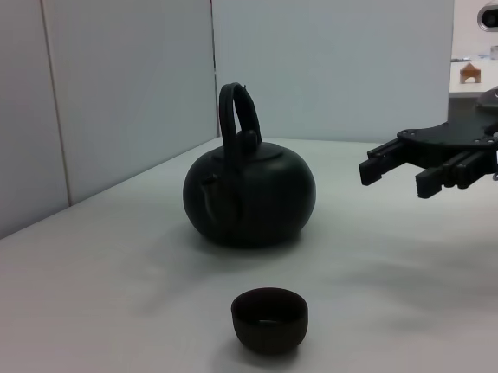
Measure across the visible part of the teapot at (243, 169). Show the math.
Physical size ≈ 11.7 cm
Edges: (204, 154), (314, 198)
Size in pixels = sqrt((314 - 204)^2 + (198 - 154)^2) = 118 px
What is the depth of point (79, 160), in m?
0.681
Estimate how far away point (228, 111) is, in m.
0.478
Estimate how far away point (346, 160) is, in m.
0.786
